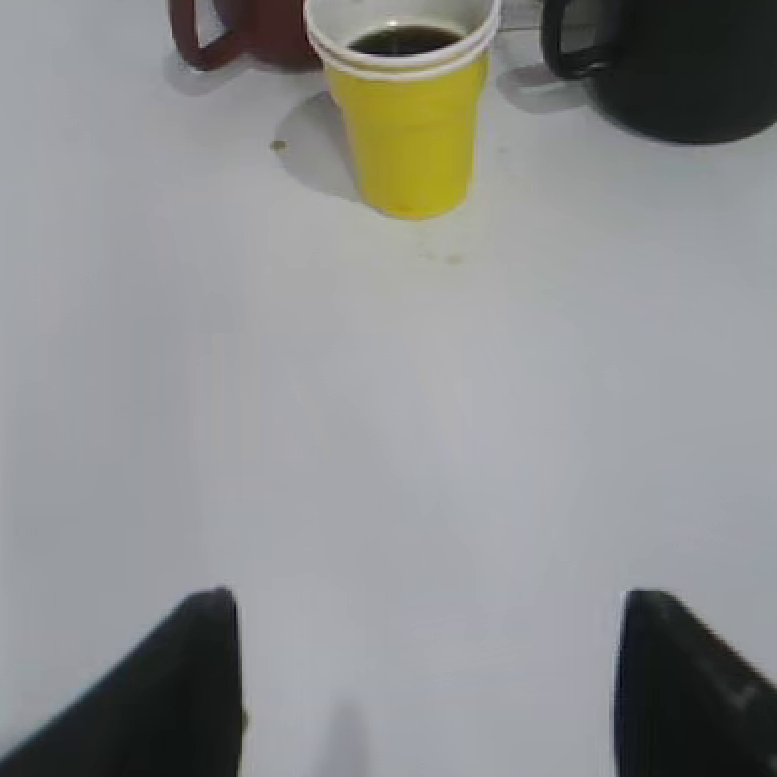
where's the coffee at (398, 41) from the tool tip, lateral vertical and depth
No need to be exact. Answer: 1 cm left, 7 cm up, 32 cm forward
how far the cup at (408, 105) from gripper fingers
No need to be exact. Answer: 27 cm
